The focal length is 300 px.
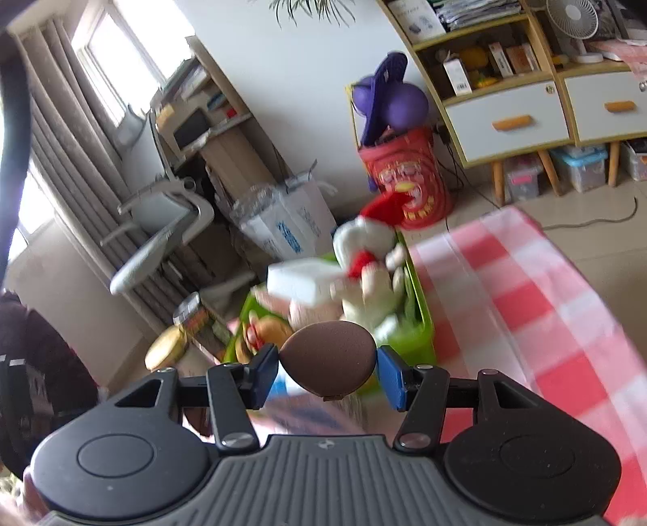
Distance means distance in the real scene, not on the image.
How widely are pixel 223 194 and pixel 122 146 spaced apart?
706 mm

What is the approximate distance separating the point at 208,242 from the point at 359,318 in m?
1.691

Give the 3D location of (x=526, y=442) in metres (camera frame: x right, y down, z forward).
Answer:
(0.043, 0.035, 0.047)

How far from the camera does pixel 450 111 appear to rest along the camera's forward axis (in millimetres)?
704

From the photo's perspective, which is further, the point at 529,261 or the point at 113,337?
the point at 113,337

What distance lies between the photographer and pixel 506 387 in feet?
0.244

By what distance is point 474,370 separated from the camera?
0.244m

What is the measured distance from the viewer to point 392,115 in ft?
2.684

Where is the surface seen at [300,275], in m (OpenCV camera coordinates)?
(-0.028, -0.006, 0.330)

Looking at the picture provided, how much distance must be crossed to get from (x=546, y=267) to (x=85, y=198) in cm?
187.3

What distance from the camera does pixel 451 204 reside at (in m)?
1.025

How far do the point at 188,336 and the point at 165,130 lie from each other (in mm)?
1778

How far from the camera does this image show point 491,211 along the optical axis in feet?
2.911

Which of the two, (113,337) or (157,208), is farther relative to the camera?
(113,337)

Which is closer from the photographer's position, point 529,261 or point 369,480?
point 369,480

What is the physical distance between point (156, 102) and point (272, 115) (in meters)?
0.825

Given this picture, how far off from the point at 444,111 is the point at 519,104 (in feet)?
0.753

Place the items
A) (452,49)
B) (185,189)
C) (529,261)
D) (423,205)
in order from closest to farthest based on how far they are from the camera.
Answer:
(529,261) < (452,49) < (423,205) < (185,189)

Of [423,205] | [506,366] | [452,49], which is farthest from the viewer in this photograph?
[423,205]

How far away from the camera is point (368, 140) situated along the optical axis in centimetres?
90.6

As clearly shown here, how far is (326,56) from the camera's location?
2.997ft

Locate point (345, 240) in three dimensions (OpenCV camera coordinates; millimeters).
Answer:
(22, -46, 348)

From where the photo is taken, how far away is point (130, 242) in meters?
1.427
